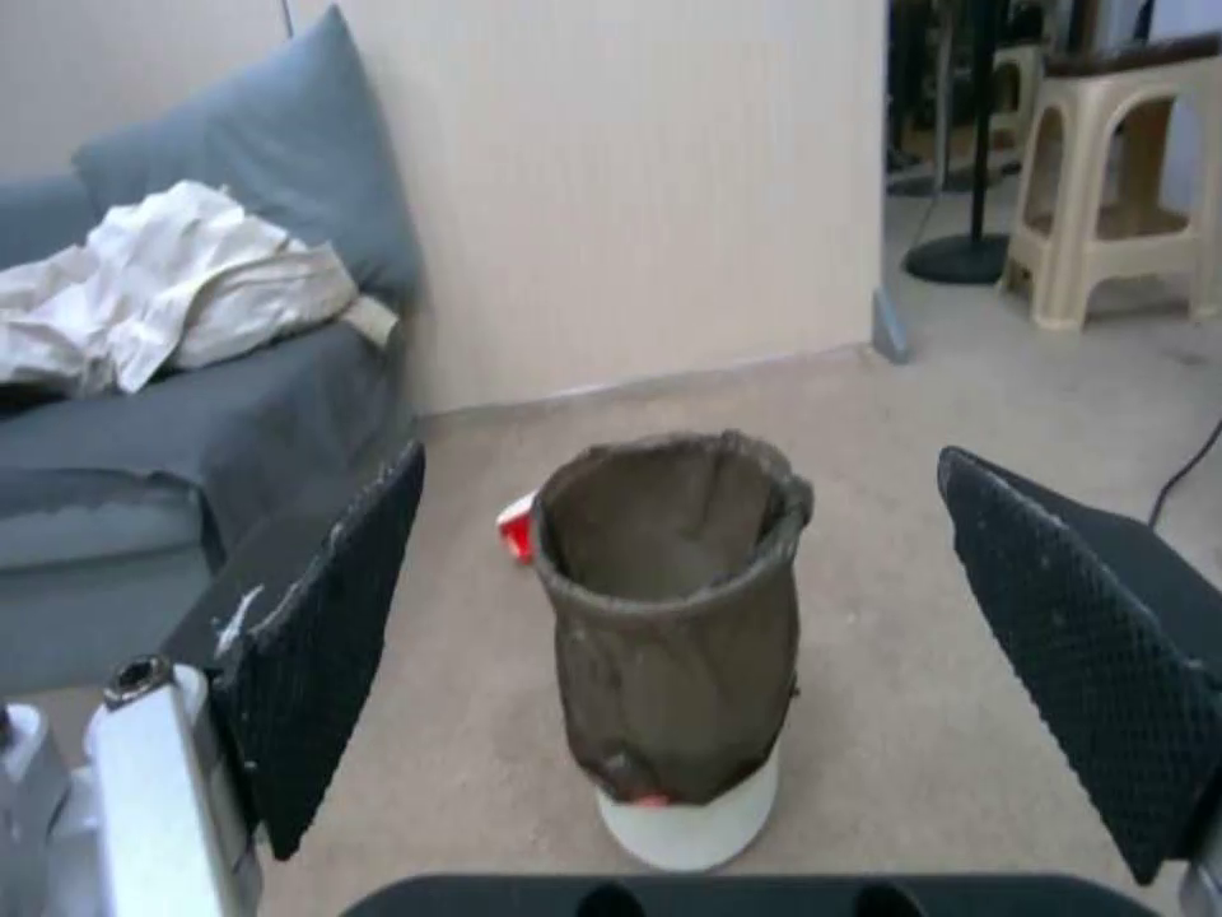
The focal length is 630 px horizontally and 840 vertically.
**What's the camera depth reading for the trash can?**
703 mm

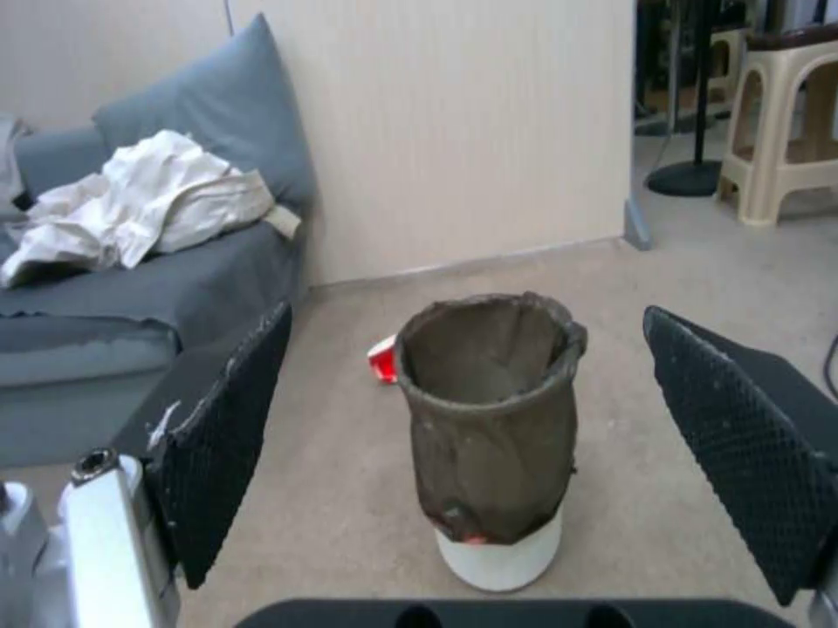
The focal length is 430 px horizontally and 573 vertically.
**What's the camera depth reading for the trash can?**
710 mm

